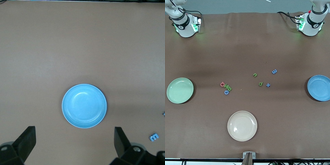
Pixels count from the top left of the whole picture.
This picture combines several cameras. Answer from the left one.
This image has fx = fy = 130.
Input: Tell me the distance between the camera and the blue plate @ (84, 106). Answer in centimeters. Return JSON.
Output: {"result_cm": 61.0}
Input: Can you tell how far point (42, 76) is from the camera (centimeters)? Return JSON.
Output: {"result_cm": 61.7}
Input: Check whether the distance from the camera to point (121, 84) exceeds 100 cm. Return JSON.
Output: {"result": false}
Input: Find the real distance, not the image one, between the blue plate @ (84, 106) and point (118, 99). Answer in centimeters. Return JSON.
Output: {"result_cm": 16.2}
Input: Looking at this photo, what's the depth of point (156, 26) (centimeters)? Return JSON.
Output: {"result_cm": 59.2}
